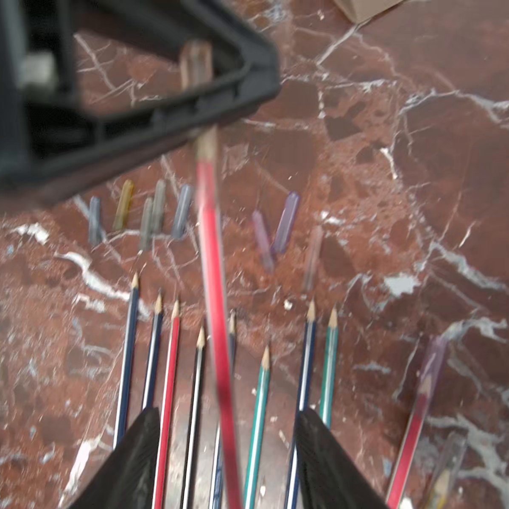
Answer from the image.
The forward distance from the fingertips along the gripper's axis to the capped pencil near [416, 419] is 2.1 inches.
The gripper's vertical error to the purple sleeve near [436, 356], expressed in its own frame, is 1.8 inches down.
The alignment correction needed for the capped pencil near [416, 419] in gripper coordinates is 4.5 inches to the right and 2.8 inches down.
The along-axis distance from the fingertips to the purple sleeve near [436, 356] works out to 2.9 inches.
